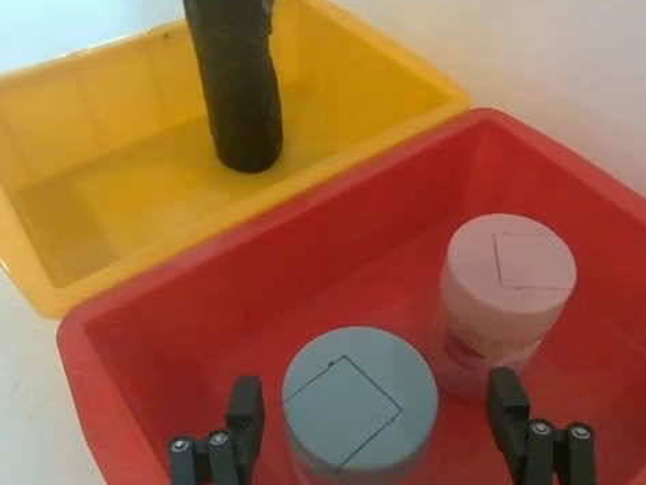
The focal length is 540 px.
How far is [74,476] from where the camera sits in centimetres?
24.1

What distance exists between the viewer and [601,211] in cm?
25.5

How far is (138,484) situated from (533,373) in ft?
0.608

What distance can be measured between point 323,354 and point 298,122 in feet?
0.823

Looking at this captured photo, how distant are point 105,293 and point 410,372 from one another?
12.5cm

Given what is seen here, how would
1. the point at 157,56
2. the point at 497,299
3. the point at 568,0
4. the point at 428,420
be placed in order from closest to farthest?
the point at 428,420
the point at 497,299
the point at 568,0
the point at 157,56

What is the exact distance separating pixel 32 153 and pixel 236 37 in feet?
0.506

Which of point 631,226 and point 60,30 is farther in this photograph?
point 60,30

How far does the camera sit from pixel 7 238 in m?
0.241

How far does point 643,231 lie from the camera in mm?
241

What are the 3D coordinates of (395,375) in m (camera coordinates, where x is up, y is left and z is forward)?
(-0.043, -0.024, 0.172)

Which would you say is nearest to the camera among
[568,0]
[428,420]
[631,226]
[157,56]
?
[428,420]

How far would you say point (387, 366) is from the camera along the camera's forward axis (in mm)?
174

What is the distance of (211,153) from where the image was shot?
0.374 meters

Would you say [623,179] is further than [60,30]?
No

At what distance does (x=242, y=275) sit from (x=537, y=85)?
0.226 meters

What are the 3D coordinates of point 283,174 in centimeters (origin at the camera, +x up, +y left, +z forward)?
(4.5, 2.6, 36.3)

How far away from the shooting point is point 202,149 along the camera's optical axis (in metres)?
0.376

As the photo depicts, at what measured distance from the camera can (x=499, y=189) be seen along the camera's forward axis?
30.5cm

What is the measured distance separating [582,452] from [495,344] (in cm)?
7.6

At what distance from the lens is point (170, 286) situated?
0.224m

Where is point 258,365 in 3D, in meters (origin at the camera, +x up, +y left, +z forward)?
(-0.061, 0.032, 0.267)

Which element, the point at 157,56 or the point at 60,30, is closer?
the point at 157,56
